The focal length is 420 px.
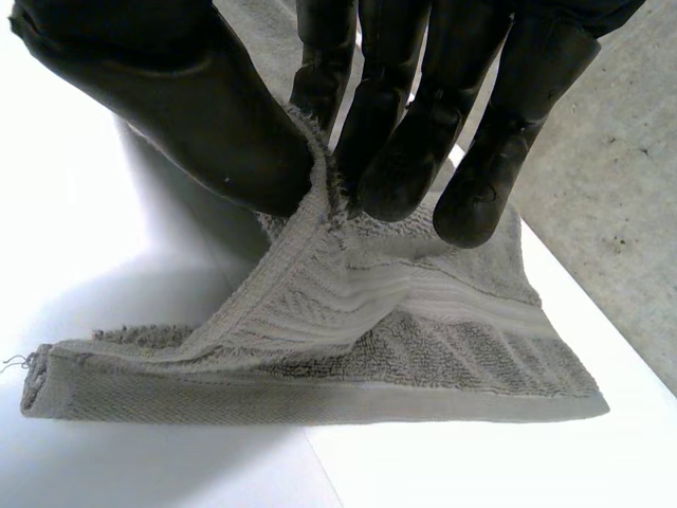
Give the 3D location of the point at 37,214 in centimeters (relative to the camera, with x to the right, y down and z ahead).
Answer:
(-11.8, -1.4, 16.4)

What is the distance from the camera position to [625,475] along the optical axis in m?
0.337

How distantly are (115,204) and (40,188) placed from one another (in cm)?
2.8

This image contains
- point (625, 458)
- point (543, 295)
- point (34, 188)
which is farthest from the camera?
point (543, 295)

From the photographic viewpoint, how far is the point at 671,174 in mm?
507

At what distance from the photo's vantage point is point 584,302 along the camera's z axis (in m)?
0.545

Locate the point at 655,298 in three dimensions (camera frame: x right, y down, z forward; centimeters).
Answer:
(40.9, 6.2, 52.6)

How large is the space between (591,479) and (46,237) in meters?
0.377

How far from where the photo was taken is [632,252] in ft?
1.766

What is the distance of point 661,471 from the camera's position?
0.375 metres

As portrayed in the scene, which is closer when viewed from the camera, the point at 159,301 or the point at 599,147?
the point at 159,301

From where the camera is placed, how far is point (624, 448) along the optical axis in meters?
0.365

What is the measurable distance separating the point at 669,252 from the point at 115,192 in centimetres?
61.1

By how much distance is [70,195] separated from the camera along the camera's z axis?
175mm

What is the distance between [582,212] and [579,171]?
5.6cm

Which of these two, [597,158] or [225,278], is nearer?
[225,278]

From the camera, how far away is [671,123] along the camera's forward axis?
503mm

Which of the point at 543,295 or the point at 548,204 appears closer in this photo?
the point at 543,295

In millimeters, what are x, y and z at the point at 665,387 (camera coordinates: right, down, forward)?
(418, 173, 521)

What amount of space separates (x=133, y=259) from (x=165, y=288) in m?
0.018

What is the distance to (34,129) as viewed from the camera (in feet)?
0.600

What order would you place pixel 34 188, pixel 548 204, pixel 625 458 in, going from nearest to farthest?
pixel 34 188 < pixel 625 458 < pixel 548 204

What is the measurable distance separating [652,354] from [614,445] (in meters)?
0.246
